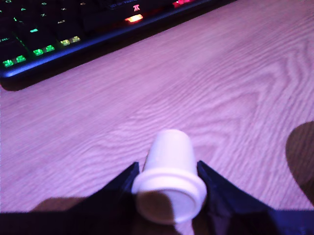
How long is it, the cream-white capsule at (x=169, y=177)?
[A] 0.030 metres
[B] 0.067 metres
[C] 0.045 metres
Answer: [C] 0.045 metres
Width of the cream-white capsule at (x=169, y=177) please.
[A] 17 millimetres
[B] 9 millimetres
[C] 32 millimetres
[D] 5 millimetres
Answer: [C] 32 millimetres
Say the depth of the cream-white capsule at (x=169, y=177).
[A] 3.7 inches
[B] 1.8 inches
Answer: [A] 3.7 inches
